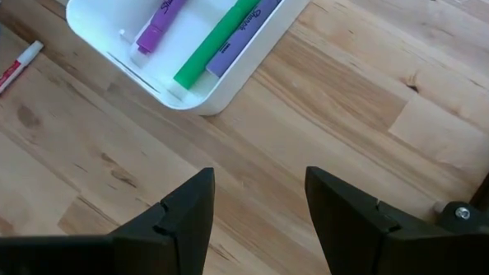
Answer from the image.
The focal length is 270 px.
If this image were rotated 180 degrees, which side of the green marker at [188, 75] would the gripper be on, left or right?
left
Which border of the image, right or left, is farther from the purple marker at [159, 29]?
right
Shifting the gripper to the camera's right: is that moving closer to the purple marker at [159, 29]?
no
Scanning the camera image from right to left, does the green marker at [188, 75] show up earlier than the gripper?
no
